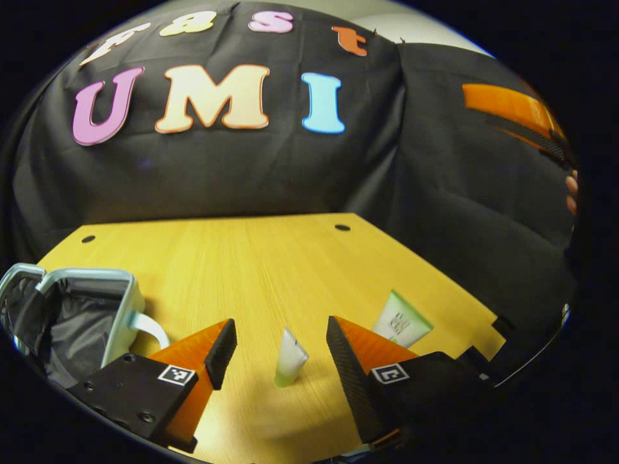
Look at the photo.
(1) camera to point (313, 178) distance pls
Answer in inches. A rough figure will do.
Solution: 26 inches.
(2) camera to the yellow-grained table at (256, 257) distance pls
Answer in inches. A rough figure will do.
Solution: 17 inches.
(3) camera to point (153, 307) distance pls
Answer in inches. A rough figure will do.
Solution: 9 inches.
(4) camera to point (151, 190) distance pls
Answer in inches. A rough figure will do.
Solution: 19 inches.
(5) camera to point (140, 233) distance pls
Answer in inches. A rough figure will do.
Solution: 18 inches.
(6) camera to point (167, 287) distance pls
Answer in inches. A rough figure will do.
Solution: 11 inches.
